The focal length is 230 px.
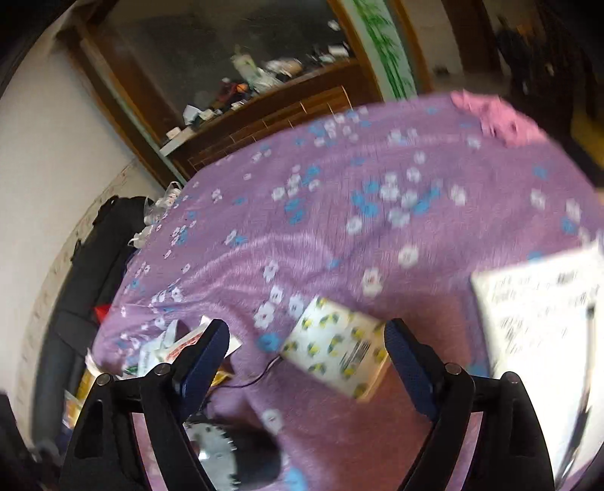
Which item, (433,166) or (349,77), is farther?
(349,77)

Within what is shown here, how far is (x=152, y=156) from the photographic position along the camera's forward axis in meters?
1.27

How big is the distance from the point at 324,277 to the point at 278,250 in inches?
2.65

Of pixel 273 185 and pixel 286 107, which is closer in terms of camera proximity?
pixel 273 185

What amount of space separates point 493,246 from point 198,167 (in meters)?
1.46

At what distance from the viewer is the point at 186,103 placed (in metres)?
1.04

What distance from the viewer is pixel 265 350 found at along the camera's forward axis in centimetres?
20.7

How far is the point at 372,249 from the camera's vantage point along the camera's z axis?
0.22 m

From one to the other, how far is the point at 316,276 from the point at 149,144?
1.71 m

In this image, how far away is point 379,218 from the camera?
0.816ft

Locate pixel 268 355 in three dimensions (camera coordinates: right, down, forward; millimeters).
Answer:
(-34, 89, 202)

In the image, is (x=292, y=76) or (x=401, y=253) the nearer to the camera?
(x=401, y=253)

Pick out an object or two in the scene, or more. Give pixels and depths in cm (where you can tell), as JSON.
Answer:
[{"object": "cluttered wooden shelf", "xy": [264, 98], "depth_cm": 85.6}, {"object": "pink cloth", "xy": [498, 117]}, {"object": "dark sofa", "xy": [94, 257]}, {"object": "white printed sheet", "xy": [536, 302]}]

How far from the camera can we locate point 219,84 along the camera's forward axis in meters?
0.95

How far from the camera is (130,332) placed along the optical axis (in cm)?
31.0

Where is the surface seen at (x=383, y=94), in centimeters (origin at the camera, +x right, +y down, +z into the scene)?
(36.0, -76.1, 83.2)

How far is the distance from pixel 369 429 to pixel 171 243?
0.49 meters

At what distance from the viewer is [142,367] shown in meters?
0.23
